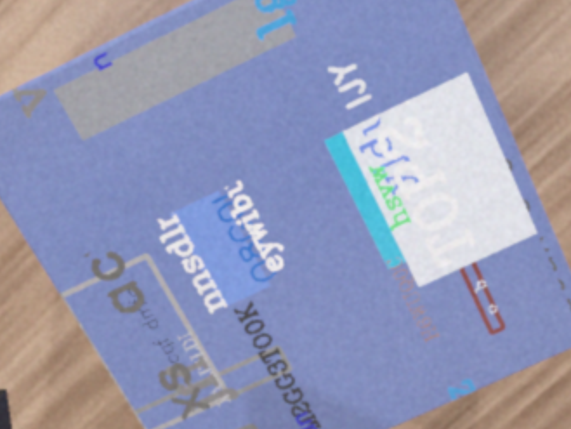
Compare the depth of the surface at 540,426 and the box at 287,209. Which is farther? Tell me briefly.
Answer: Looks like the surface at 540,426.
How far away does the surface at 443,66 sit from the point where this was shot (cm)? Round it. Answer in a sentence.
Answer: The camera is 12 centimeters from the surface at 443,66.
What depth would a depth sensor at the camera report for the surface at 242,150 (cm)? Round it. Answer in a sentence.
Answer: The surface at 242,150 sits about 13 centimeters away.
